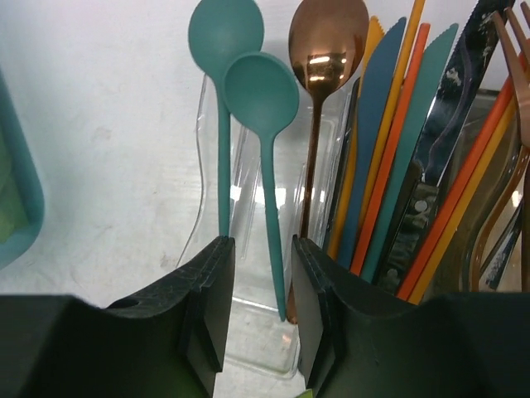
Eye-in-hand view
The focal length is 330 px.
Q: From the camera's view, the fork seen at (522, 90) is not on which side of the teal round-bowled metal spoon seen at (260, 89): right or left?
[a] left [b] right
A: [a] left
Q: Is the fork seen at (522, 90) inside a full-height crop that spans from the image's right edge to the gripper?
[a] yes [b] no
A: [a] yes
